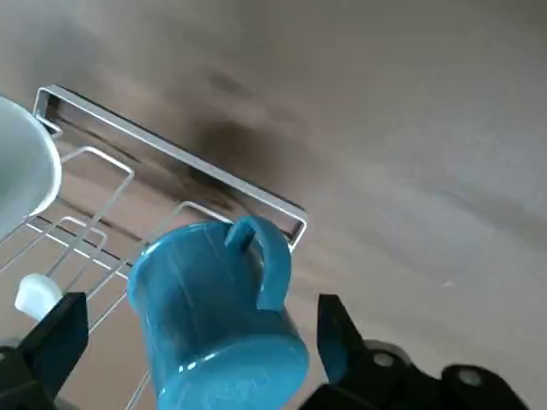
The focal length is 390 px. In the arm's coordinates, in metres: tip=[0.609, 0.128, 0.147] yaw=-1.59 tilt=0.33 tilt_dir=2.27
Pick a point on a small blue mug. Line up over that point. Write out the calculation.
Small blue mug: pixel (225, 354)
Spot straight below the gripper: (208, 292)
Offset right in the image ≈ 0.013 m
Offset up in the image ≈ -0.011 m
Image right, in the arm's axes = (cos(yaw), sin(yaw)) = (cos(-1.59), sin(-1.59)) = (-0.019, -1.000)
Image up, in the arm's axes = (-sin(yaw), cos(yaw)) = (1.000, -0.019)
Move = offset right · image right + offset up · image up = 0.013 · (-0.019, -1.000) + (-0.011) · (1.000, -0.019) = (-0.011, -0.013) m
Target = tip + move = (0.609, 0.128) + (-0.011, -0.013) = (0.598, 0.115) m
Distance to move = √((-0.011)² + (-0.013)²) = 0.017 m
Already lined up (within 0.02 m)? 0.017 < 0.02, so yes
